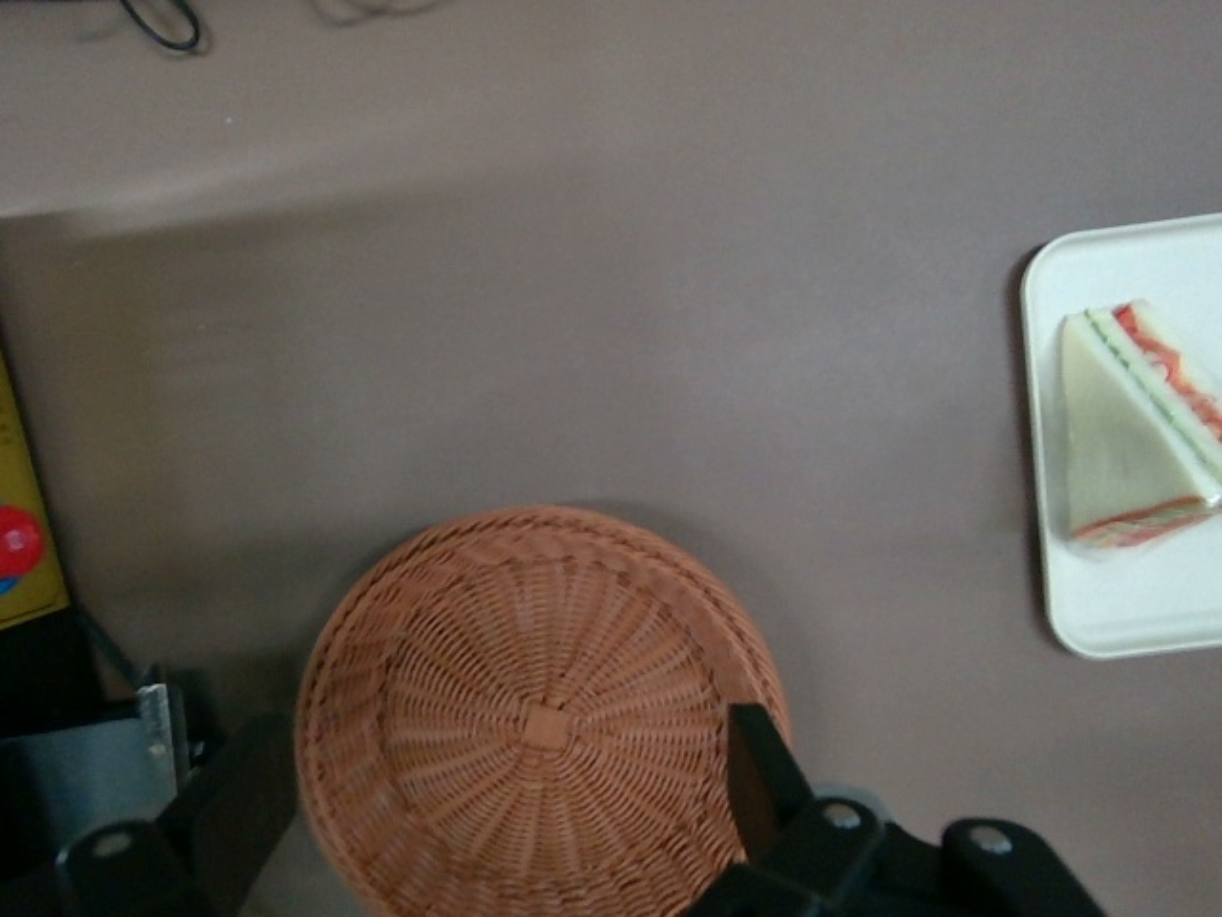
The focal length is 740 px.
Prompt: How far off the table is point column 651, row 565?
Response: Approximately 0.048 m.

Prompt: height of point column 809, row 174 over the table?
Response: Approximately 0.000 m.

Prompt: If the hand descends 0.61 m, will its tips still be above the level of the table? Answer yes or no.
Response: No.

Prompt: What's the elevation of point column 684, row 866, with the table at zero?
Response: Approximately 0.033 m.

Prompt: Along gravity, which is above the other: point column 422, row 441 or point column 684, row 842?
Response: Point column 684, row 842.

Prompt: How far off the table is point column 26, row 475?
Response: Approximately 0.018 m.

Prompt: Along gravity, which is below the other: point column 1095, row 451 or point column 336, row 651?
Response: Point column 1095, row 451.

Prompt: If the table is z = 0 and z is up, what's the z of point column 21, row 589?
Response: Approximately 0.047 m.

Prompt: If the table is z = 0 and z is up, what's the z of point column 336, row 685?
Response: Approximately 0.043 m.

